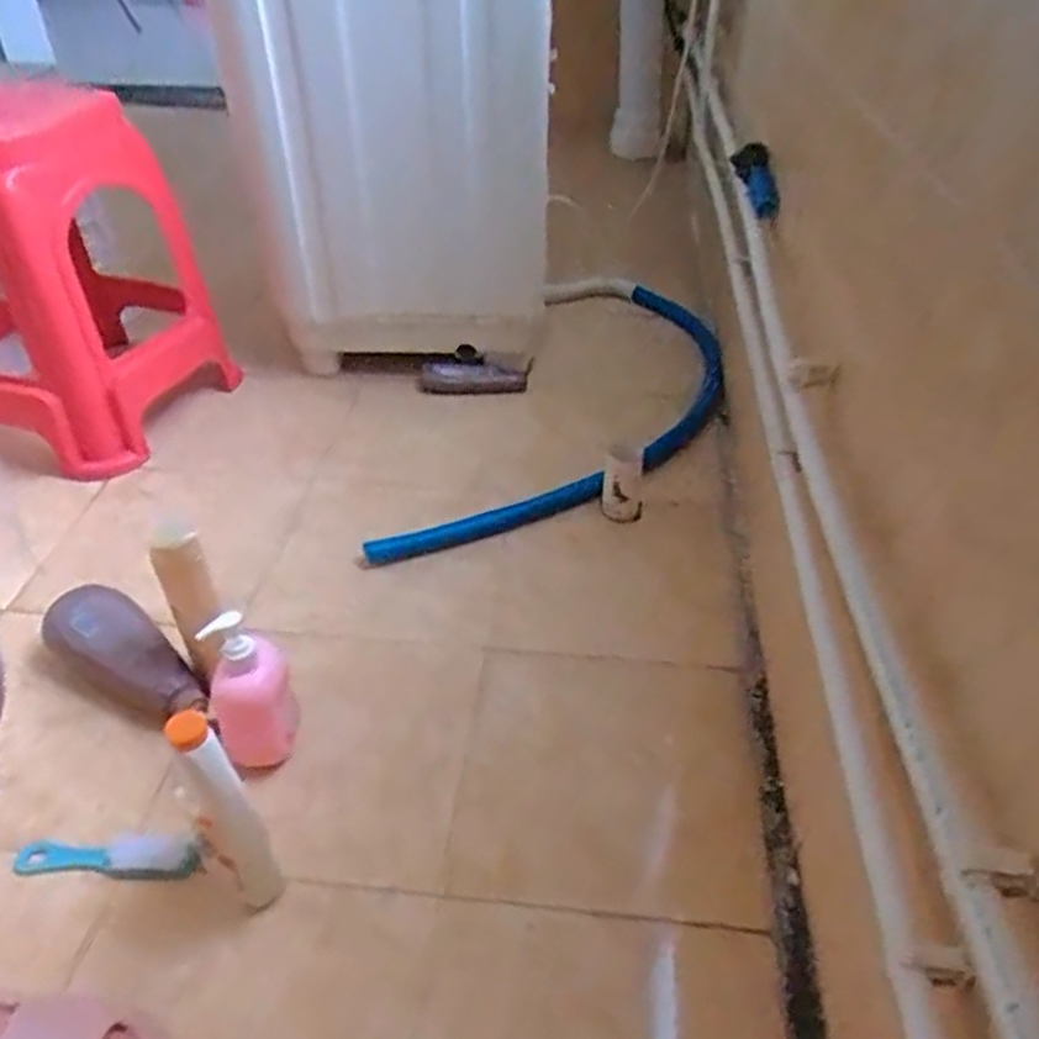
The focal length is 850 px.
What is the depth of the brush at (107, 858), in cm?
78.9
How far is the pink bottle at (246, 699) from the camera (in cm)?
80.8
